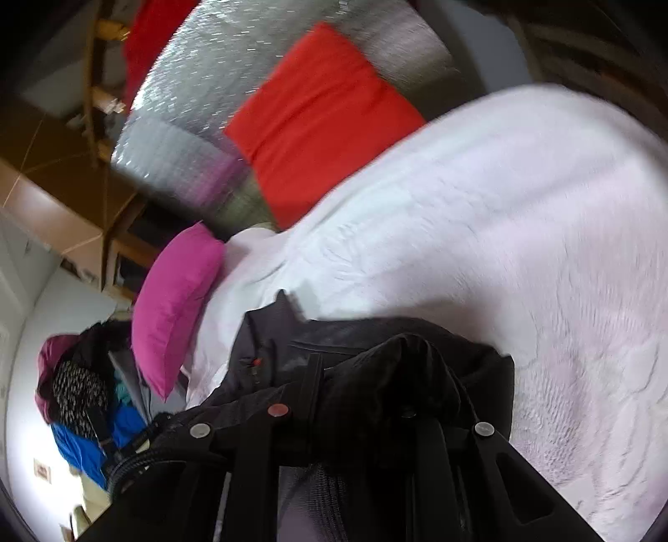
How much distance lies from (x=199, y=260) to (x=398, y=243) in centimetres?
37.0

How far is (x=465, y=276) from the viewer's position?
0.194 m

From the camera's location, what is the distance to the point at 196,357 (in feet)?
1.876

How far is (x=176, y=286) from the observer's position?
0.439 meters

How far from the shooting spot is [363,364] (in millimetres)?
95

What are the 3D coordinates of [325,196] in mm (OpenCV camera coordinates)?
(-25, -191, 488)

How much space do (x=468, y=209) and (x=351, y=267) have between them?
0.496 ft

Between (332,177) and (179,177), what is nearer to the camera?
(332,177)

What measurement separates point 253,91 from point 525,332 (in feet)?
2.426

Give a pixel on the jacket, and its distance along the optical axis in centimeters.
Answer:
(376,355), 9.7 centimeters

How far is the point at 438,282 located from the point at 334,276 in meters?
0.145

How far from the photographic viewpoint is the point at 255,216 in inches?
34.95

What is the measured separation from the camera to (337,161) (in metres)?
0.455

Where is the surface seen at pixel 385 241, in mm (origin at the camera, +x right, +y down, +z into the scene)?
(54, -58, 286)

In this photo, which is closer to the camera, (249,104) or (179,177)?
(249,104)

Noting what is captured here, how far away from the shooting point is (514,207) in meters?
0.181

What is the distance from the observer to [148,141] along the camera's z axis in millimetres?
535

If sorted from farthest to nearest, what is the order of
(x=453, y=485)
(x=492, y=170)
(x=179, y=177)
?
1. (x=179, y=177)
2. (x=492, y=170)
3. (x=453, y=485)
